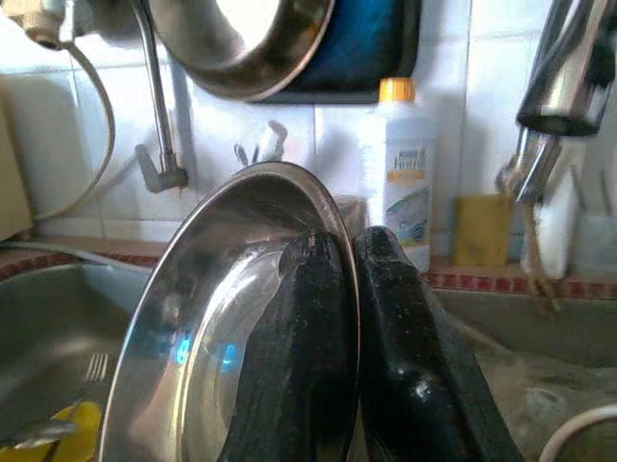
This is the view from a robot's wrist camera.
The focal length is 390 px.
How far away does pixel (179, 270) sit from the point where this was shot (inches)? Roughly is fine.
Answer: 8 in
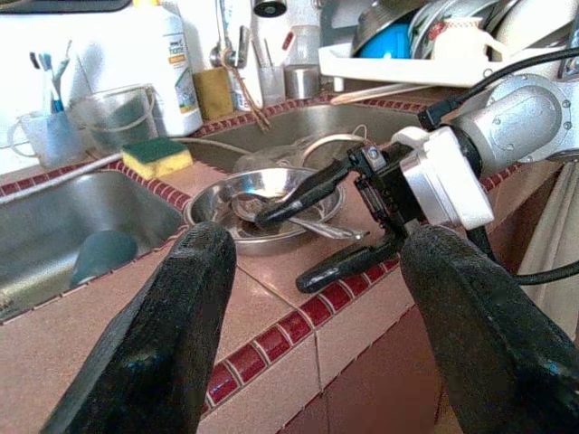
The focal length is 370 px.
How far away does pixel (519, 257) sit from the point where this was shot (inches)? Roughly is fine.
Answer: 28 in
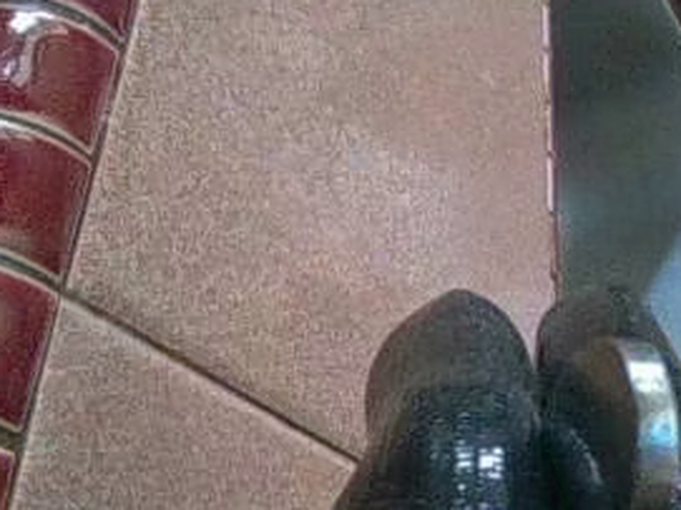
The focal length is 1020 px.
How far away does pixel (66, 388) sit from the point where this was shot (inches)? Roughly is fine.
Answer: 5 in
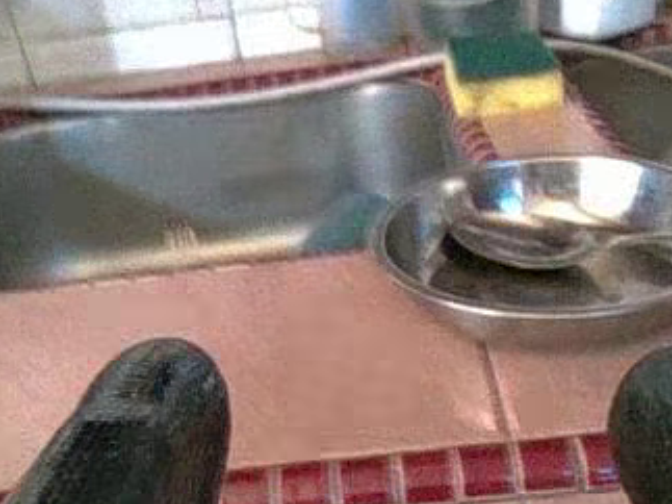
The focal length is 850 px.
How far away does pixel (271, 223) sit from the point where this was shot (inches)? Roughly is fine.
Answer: 29 in
